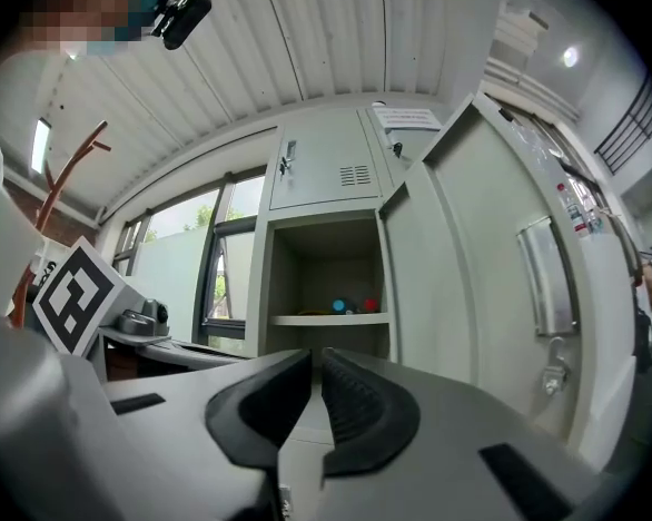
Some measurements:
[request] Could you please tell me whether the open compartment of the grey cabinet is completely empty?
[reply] No, it has small items inside.
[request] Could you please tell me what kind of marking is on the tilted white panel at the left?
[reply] A black-and-white blocky square pattern
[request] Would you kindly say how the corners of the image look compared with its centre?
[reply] Darker, with black rounded corners
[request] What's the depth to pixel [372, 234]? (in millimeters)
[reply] 476
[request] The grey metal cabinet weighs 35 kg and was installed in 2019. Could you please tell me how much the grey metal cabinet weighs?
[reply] 35 kg
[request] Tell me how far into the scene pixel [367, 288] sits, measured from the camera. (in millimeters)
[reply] 693
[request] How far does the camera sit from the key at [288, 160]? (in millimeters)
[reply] 431
